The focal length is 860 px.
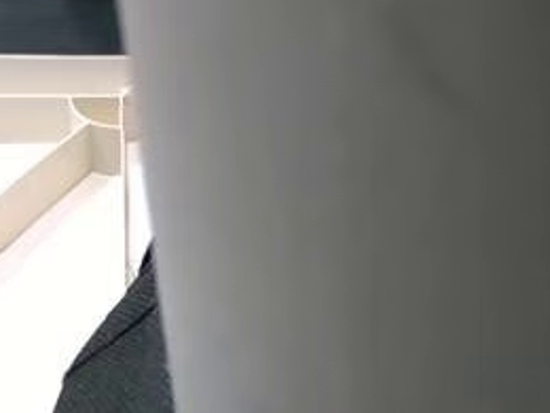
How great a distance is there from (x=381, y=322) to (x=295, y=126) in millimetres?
13

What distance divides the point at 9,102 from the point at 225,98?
1.532 feet

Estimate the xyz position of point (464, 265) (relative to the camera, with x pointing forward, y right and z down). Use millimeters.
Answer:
(47, 10, 3)

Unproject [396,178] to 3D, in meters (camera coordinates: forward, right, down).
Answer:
(0.045, 0.006, -0.002)

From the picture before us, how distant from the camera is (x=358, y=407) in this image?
5.4 centimetres

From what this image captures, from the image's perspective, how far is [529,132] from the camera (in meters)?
0.04

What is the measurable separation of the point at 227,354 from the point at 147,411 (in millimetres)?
19

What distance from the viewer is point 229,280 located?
2.10 inches

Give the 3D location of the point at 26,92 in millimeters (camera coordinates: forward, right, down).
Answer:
(506, -146, -68)

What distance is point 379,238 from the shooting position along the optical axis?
1.87 inches

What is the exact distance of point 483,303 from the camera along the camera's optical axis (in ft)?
0.16

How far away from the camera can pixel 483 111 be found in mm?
42

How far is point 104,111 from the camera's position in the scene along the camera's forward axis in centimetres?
49.7

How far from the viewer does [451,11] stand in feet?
0.13

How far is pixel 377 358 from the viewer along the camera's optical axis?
0.170ft
